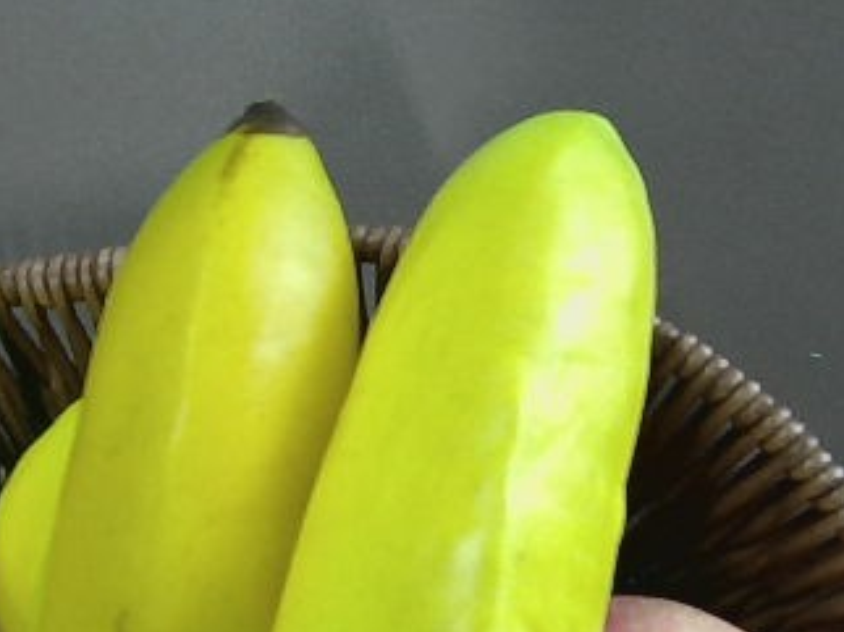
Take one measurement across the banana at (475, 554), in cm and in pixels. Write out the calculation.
Real size: about 3.9 cm
Edges: (301, 534), (610, 570)
Size in the image = sqrt((610 - 301)^2 + (570 - 534)^2) = 311 px
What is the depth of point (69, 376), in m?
0.237
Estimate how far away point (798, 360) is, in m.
0.240
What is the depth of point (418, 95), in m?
0.259
